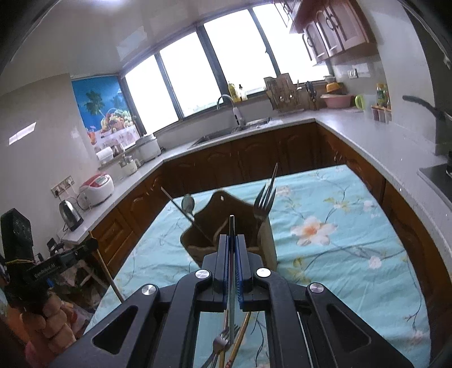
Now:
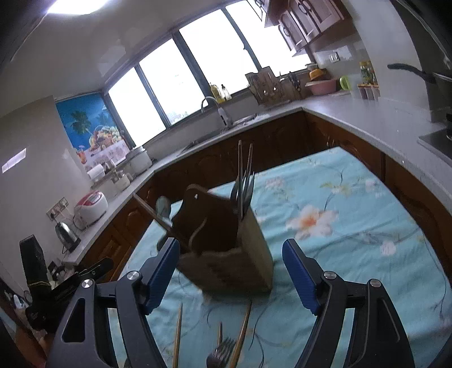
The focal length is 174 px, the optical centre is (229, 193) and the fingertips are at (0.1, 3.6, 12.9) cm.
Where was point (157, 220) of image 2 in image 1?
[183, 216]
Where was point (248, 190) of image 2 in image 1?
[269, 200]
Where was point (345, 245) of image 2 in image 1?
[339, 255]
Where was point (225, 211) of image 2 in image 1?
[243, 213]
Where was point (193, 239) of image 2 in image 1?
[217, 235]
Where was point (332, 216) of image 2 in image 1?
[331, 229]
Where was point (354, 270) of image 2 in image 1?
[343, 277]
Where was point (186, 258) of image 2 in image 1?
[207, 251]
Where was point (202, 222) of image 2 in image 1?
[224, 221]
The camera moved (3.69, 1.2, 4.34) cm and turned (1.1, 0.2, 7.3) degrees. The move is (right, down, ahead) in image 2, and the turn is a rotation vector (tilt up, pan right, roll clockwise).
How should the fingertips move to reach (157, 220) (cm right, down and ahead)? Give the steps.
Same point in image 1: (183, 216)
Lens distortion: too large to triangulate
Depth by eye ~ 25.9 cm
Right of the camera ~ -11.5 cm
Down from the camera ~ 4.3 cm
Offset = (right, down, depth) - fingertips = (-11.5, 4.3, 25.9) - (0.1, 3.6, 12.9) = (-11.6, 0.7, 13.0) cm
Between the fingers? no
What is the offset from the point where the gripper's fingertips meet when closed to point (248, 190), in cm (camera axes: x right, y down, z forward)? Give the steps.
Same point in image 1: (269, 200)
Lens distortion: small
With the camera's turn undone = (269, 200) rotated by (-1.1, -0.2, -7.3) degrees = (269, 198)
Disparity in x = 269 - 248 = 21 px
Pixels from centre = 269 - 229 = 40 px
Depth = (focal length * move right - pixels from centre * move ahead) / disparity = (174 * 3.69 - 40 * 4.34) / 21 = (642.06 - 173.6) / 21 = 468.46 / 21 = 22.3 cm
Right of the camera = (x - centre x) * depth / focal length = (248 - 229) * 22.3 / 174 = 2.4 cm
Down from the camera = (y - centre y) * depth / focal length = (190 - 193) * 22.3 / 174 = -0.4 cm
Offset = (right, down, depth) - fingertips = (2.4, -0.4, 22.3) - (0.1, 3.6, 12.9) = (2.3, -4.0, 9.4) cm
Between the fingers? no
